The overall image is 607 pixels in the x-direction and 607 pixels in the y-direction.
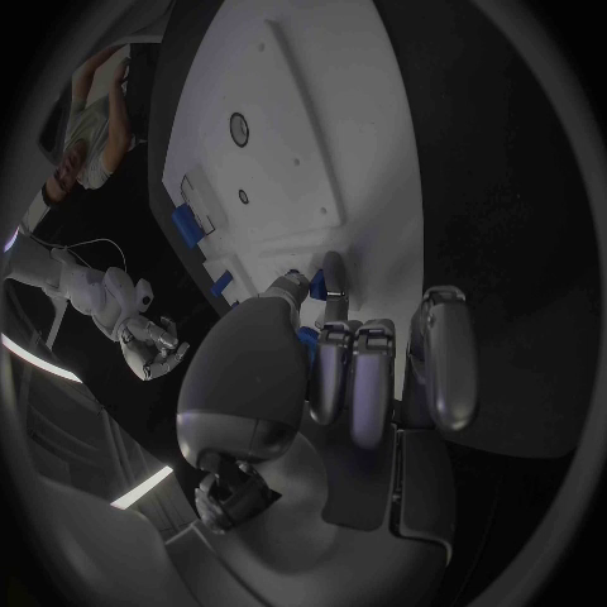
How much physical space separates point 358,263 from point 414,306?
0.051 m

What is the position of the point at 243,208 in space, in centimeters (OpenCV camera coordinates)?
(-6.1, -7.5, 15.0)

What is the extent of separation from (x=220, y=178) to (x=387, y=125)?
0.165m

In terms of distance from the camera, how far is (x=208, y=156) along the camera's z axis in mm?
140

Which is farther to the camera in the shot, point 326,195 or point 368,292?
point 368,292

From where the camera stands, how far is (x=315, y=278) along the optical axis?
138mm

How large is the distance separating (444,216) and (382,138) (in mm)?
47

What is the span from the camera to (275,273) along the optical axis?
190 mm

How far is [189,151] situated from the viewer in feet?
0.491

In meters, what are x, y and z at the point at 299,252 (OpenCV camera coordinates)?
(-0.006, -0.037, 0.148)

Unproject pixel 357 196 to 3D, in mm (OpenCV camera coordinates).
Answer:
(31, -53, 95)

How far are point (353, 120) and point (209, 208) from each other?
0.578ft

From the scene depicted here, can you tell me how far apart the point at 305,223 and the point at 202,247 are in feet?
0.914

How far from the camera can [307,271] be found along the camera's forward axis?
0.153 meters

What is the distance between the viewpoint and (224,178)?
0.139 m

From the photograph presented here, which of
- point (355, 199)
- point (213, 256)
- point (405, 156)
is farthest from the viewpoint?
point (213, 256)

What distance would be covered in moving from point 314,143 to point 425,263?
0.089 metres

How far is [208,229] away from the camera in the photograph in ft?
0.637

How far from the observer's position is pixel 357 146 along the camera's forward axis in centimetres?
7.6

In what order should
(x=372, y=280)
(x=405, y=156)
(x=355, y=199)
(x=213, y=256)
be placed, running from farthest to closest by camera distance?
(x=213, y=256)
(x=372, y=280)
(x=355, y=199)
(x=405, y=156)

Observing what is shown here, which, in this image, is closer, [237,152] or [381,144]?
[381,144]

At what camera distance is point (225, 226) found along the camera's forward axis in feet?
0.679

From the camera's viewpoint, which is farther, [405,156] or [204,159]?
[204,159]
